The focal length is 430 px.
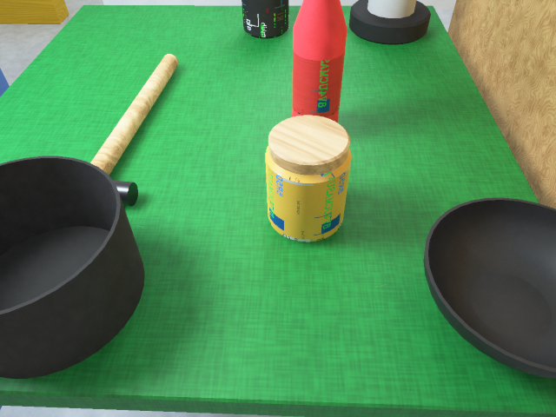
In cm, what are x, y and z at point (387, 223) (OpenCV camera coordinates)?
(11.6, 1.6, 46.1)

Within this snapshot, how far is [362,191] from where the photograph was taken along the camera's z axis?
1.628 ft

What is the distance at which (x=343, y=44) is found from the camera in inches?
18.81

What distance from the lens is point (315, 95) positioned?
0.507 metres

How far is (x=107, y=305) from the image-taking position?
13.67 inches

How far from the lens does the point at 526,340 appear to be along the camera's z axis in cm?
36.2

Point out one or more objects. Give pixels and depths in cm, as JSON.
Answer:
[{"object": "jar", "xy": [307, 176], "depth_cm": 38.0}]

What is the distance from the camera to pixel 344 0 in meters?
0.990

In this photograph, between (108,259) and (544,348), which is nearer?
(108,259)

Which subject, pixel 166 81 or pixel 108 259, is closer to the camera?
pixel 108 259

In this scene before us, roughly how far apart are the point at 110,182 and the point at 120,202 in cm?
2.9

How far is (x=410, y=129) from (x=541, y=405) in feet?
1.178

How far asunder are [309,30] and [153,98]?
0.859 feet

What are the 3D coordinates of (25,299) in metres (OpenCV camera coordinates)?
(-0.232, 0.083, 0.397)

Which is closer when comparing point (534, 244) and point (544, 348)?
point (544, 348)

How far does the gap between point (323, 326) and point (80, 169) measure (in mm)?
263

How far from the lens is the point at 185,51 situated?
745 mm

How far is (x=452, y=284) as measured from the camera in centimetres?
39.7
